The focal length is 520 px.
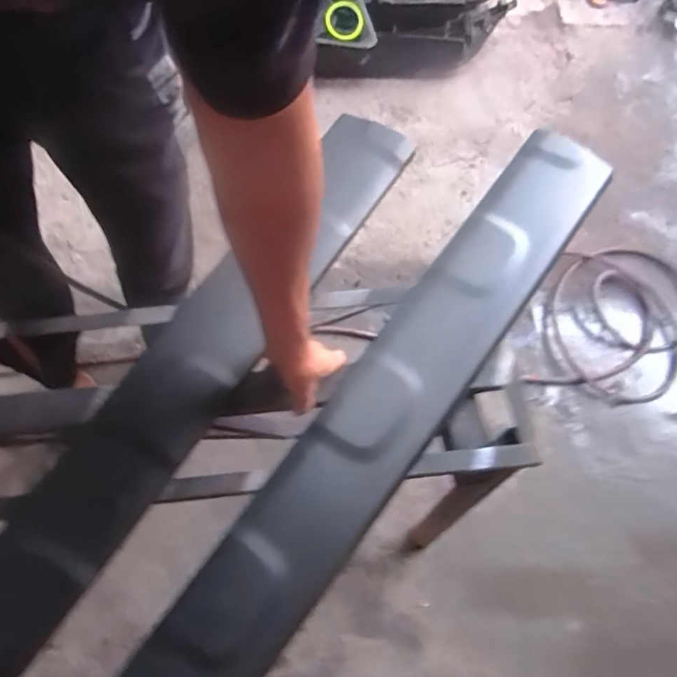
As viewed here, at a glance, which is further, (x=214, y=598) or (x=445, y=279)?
(x=445, y=279)

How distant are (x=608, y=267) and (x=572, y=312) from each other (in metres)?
0.138

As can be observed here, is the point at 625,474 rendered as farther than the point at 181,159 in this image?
Yes

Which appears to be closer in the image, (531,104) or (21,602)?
(21,602)

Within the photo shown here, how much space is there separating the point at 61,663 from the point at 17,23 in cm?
102.8

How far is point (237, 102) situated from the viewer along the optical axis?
0.311 m

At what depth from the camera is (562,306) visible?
4.582 feet

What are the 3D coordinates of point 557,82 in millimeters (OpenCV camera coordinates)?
(601, -720, 1625)

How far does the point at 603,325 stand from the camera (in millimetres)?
1356

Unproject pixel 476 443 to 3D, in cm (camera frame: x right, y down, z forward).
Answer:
(17.4, 14.1, 70.6)

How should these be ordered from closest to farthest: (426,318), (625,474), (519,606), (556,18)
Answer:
(426,318)
(519,606)
(625,474)
(556,18)

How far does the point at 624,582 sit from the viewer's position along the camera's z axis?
1.147m

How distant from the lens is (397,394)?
2.177 feet

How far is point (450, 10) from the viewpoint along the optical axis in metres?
1.575

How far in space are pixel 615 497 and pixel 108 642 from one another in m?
1.099

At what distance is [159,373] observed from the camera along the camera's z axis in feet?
2.129

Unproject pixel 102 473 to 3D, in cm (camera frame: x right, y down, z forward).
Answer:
(-29.9, 17.1, 60.5)

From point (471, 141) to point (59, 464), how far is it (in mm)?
1325

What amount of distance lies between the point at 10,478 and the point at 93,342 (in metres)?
0.349

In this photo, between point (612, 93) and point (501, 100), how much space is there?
28.2 cm

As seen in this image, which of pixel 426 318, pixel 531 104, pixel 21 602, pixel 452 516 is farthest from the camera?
pixel 531 104

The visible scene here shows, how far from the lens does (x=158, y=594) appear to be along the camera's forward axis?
96.2cm

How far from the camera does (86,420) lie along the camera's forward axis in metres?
0.626
